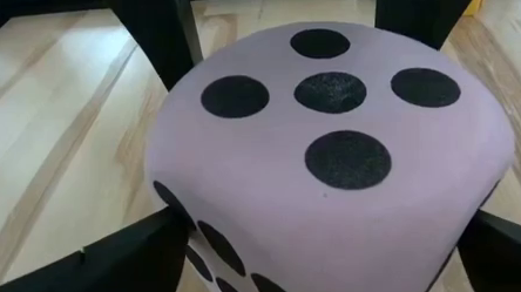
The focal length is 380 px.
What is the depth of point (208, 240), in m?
0.09
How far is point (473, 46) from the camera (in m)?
0.24
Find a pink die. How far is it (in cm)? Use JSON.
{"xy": [329, 160], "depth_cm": 7.2}
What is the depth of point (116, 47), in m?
0.29
